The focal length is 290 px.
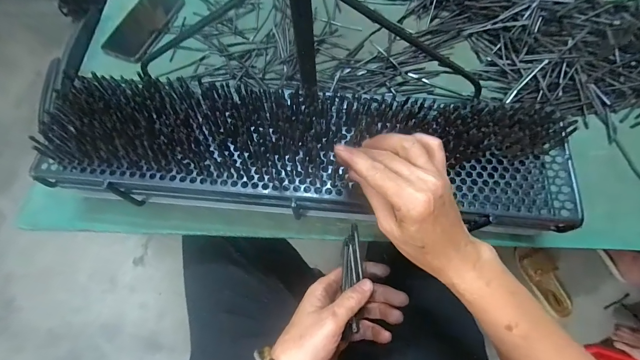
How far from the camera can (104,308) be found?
93.3 cm

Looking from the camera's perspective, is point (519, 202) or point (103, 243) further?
point (103, 243)

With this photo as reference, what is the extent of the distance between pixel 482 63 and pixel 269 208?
41.8cm

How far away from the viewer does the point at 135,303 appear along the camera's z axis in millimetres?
936

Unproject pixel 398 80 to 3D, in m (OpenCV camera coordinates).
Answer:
(0.127, -0.161, 0.468)

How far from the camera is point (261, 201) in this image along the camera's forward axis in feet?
1.120

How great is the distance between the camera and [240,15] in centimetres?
53.2

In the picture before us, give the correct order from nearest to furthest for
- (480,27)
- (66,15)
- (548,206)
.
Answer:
1. (548,206)
2. (480,27)
3. (66,15)

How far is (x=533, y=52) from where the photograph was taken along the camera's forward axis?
0.455 m

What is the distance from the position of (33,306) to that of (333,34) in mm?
1240

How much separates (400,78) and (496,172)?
226mm

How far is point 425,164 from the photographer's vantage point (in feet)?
0.777

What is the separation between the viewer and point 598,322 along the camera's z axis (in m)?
0.923

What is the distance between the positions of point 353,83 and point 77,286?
1097 mm

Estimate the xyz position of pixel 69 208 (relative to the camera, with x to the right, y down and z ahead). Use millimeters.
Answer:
(-353, 40, 407)

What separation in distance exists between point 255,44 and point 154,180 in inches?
12.11

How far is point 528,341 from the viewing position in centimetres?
21.9

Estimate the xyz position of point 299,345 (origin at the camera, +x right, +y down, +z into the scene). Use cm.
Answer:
(-1.8, 14.2, 24.8)

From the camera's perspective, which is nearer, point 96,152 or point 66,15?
point 96,152

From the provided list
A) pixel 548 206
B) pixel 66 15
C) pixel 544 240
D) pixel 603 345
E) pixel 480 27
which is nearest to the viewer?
pixel 548 206

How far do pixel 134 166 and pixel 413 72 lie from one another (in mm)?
425

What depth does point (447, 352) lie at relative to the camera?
37.5 cm

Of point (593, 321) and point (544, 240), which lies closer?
point (544, 240)
